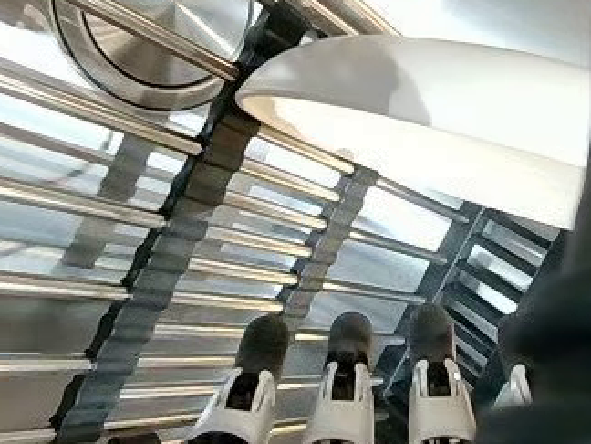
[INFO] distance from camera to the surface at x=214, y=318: 26.1 cm.
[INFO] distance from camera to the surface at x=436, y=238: 34.7 cm.
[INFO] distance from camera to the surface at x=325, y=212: 26.6 cm.
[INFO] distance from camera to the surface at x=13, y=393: 22.6 cm.
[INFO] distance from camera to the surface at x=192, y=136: 20.4 cm.
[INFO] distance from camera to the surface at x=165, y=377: 25.6 cm.
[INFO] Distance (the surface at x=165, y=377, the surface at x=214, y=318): 3.0 cm.
